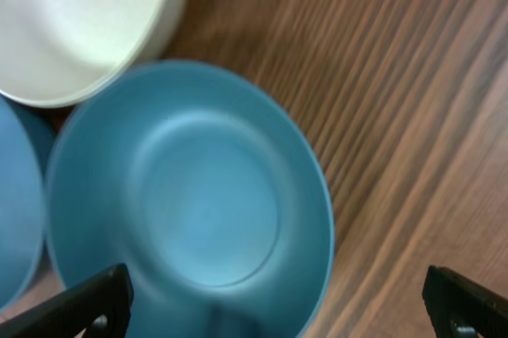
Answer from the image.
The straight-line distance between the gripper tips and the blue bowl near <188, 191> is 0.160 meters.
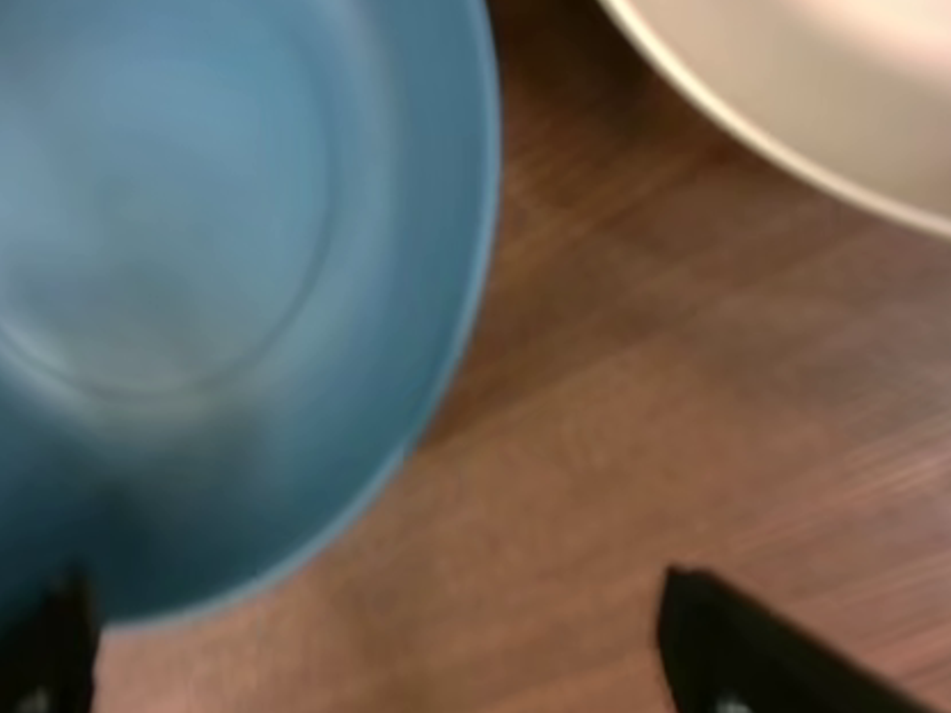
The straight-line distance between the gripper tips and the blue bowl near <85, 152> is 0.153 meters.
